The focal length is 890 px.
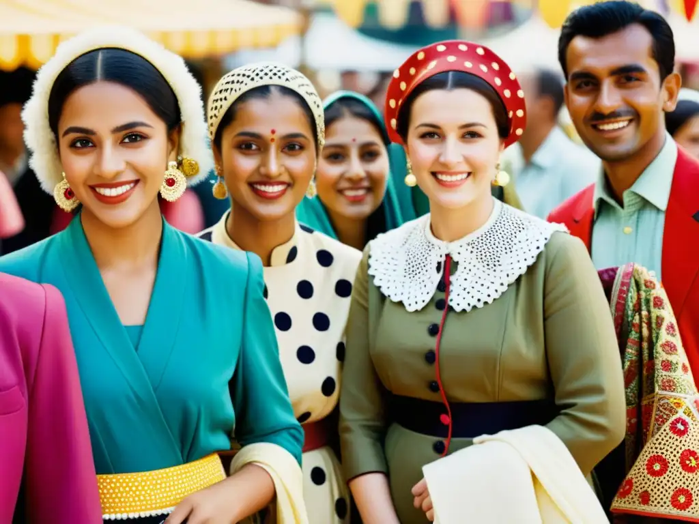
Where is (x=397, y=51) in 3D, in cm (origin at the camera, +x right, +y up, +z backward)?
(39, 169, -714)

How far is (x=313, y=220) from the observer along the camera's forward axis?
141 inches

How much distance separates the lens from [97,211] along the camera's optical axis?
2.15 m

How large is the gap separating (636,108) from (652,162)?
197 mm

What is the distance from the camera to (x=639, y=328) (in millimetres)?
2588

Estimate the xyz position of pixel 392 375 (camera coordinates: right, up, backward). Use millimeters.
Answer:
(124, -326, -2551)

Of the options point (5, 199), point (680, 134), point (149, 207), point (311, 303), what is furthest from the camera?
point (680, 134)

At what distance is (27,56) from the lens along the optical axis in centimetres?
509

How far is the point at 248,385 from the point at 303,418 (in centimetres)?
47

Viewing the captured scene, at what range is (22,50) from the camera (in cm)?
506

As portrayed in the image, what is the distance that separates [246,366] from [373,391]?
0.51 m

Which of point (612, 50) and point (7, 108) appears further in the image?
point (7, 108)

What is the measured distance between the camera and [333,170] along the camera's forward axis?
3.46m

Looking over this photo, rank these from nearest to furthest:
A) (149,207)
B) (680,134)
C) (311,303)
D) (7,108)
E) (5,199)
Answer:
(5,199) → (149,207) → (311,303) → (680,134) → (7,108)

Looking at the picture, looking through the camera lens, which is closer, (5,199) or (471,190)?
(5,199)

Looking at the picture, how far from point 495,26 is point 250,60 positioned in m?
2.15

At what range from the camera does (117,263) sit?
224 centimetres

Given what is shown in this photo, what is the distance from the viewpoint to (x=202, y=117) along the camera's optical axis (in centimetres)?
231

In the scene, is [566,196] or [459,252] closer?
[459,252]

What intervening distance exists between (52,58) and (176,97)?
1.01ft

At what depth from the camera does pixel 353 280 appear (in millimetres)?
2900

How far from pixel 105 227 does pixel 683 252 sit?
5.94 ft

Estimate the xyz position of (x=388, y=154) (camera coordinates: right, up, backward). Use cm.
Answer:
(16, 45, -376)
